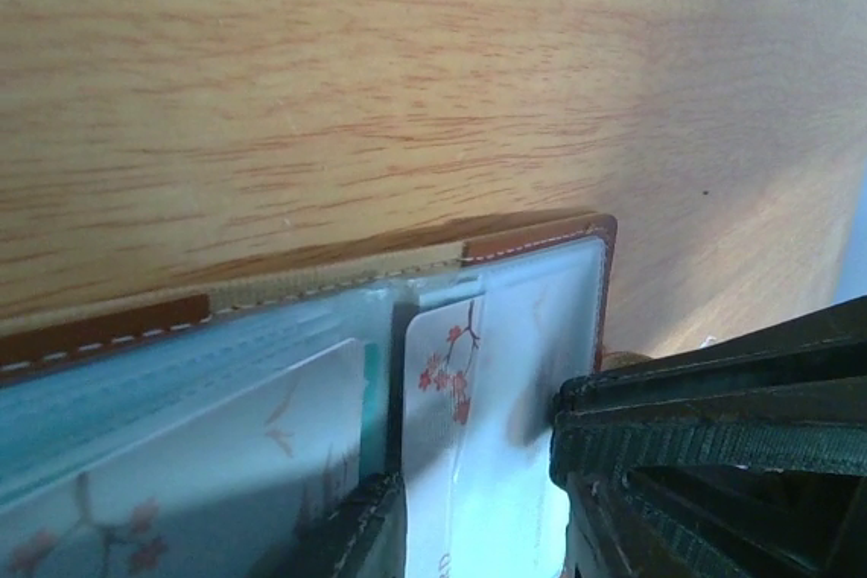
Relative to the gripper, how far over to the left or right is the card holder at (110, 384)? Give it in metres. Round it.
0.04 m left, roughly.
